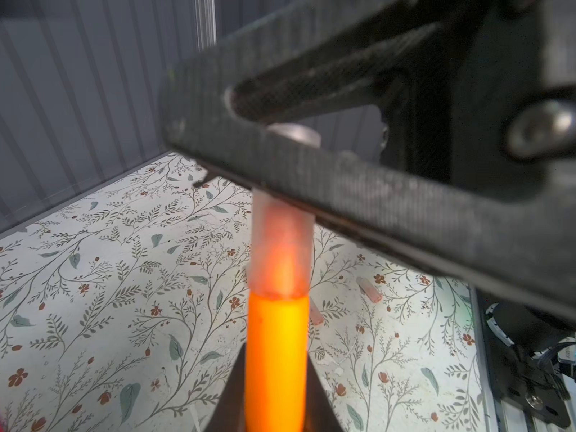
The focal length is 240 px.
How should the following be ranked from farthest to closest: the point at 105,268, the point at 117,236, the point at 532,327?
the point at 117,236 → the point at 105,268 → the point at 532,327

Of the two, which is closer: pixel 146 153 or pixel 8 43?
pixel 8 43

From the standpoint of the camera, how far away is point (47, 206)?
446mm

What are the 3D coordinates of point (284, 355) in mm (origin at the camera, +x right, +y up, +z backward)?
(-1, -29, -55)

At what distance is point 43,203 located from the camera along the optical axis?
43.8cm

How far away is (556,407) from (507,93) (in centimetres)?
42.7

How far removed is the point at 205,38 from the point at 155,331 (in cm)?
68.3

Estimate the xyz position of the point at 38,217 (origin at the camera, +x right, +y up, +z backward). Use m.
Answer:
(-0.467, -0.002, -0.419)

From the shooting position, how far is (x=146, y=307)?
1.044ft

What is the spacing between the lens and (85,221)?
415 mm

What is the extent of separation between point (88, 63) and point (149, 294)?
1.403 ft

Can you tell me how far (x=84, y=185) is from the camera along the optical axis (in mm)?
498

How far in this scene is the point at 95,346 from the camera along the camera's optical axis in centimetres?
27.5

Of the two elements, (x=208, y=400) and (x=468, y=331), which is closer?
(x=208, y=400)

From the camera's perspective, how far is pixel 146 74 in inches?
21.36

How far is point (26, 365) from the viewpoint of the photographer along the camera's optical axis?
25.1cm

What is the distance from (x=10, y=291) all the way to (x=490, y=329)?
0.67m
